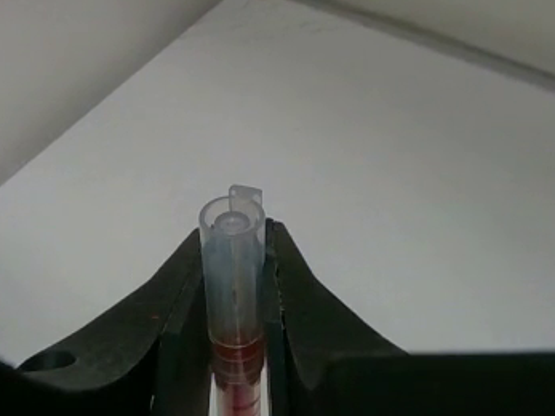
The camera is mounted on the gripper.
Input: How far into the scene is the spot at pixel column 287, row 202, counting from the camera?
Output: 609 mm.
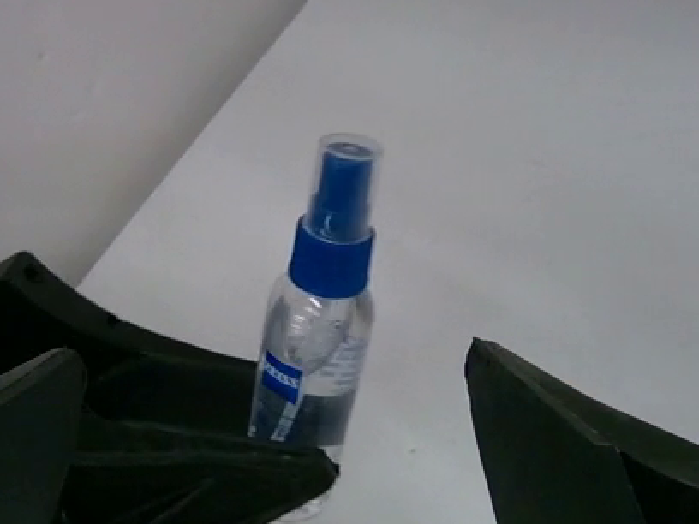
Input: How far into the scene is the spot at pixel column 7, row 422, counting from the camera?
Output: 107 mm.
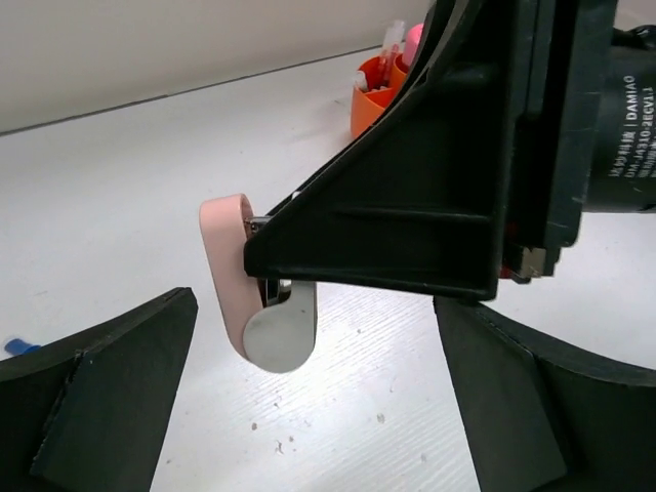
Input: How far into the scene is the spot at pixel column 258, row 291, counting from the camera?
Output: 146 mm.
